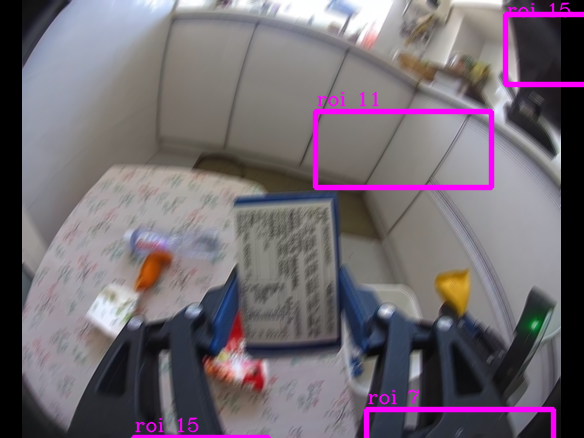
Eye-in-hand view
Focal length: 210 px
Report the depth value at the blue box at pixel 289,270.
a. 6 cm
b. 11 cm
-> b
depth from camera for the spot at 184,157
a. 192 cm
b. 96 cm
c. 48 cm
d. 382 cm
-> b
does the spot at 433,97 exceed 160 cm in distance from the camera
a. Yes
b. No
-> b
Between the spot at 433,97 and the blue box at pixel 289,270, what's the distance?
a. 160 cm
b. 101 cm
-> b
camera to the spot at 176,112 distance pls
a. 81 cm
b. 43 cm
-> a
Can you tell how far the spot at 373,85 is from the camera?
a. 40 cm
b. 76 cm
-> b
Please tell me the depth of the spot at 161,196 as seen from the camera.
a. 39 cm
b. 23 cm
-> a
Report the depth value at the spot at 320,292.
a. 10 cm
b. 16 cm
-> a
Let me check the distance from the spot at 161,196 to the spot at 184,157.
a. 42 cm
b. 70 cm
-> b
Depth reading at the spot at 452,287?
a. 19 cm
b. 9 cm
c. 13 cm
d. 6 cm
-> a
